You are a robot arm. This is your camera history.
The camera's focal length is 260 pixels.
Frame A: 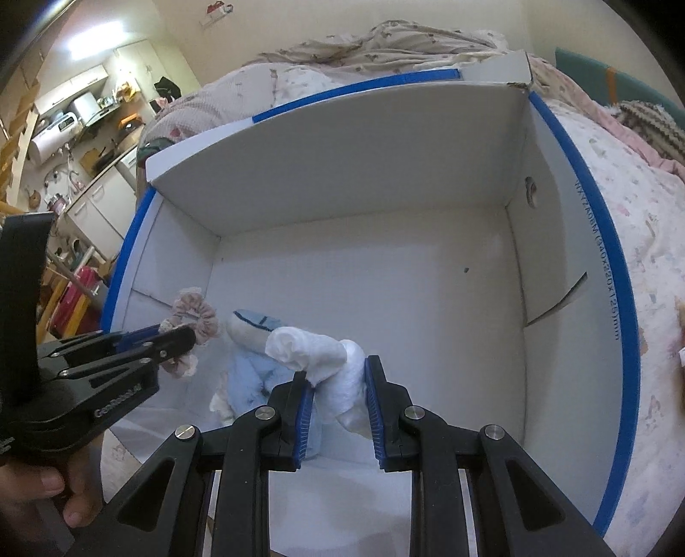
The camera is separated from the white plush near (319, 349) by eleven centimetres.
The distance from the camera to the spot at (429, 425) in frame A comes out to seven centimetres.
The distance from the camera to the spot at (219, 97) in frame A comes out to fifty centimetres.
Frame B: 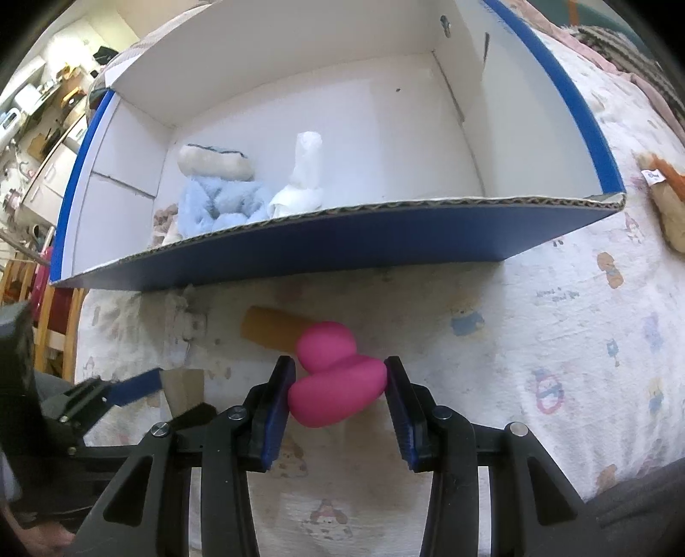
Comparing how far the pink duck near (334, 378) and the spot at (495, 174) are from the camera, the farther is the spot at (495, 174).
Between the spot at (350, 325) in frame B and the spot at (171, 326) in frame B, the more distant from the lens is the spot at (171, 326) in frame B.
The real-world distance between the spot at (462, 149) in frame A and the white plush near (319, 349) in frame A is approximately sixteen centimetres.
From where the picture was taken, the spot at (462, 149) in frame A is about fifteen centimetres away.
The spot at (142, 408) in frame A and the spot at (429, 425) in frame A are twenty-five centimetres apart.
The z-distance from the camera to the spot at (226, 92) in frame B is twenty-one centimetres.
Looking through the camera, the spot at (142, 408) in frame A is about eighteen centimetres away.
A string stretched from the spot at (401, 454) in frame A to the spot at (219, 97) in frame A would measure eighty centimetres.
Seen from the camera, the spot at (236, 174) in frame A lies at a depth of twenty centimetres.
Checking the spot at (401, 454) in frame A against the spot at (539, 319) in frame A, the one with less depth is the spot at (401, 454) in frame A.
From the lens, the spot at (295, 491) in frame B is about thirteen centimetres away.
